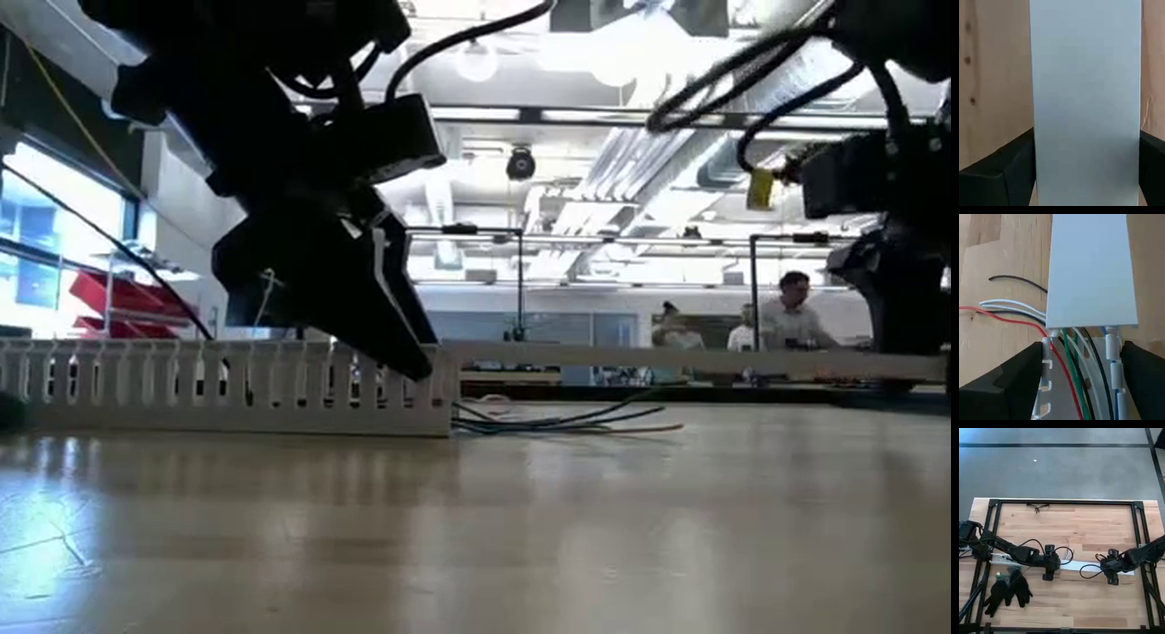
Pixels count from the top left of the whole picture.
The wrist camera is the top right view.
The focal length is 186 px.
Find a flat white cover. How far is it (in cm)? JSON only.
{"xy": [1084, 86], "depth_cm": 8.1}
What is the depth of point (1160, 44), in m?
0.13
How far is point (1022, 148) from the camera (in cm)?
7.6
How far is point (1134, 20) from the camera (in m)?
0.08
